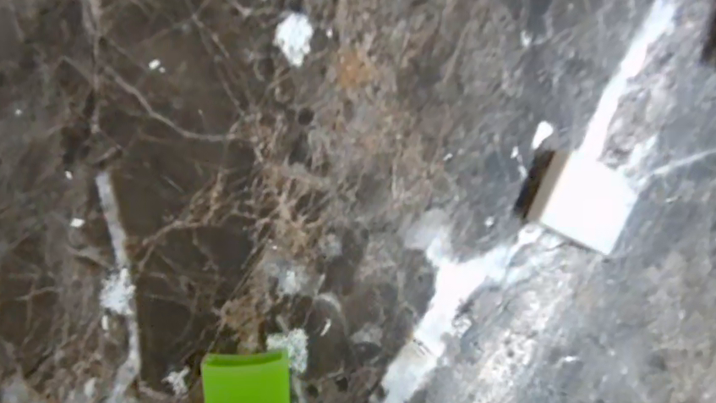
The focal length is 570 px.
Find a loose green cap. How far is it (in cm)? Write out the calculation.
Location: (244, 398)
Opposite edges: (204, 401), (291, 394)
Span in the image = sqrt((291 - 204)^2 + (401 - 394)^2) = 87 px
Actual span: about 1.8 cm
Distance = focal length * actual span / span in the image = 570 * 1.8 / 87 = 11.8 cm
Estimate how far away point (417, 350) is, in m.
0.13
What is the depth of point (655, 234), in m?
0.13
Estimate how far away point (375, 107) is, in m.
0.12
